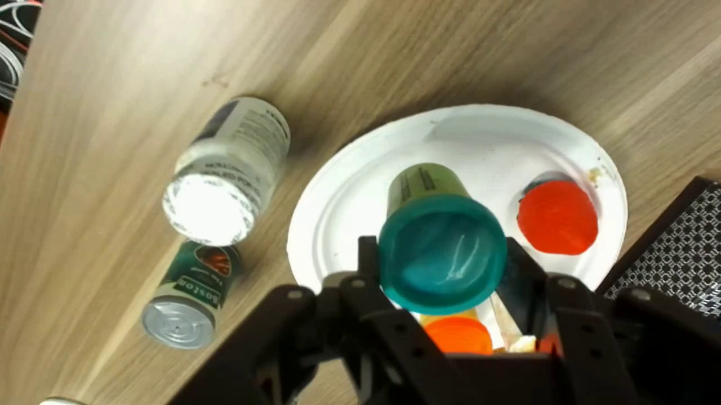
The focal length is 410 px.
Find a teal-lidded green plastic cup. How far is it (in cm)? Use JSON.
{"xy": [441, 239], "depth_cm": 15.4}
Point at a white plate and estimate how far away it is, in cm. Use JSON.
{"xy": [502, 144], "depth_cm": 24.7}
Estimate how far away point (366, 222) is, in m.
0.277
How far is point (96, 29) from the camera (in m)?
0.218
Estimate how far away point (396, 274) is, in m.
0.156
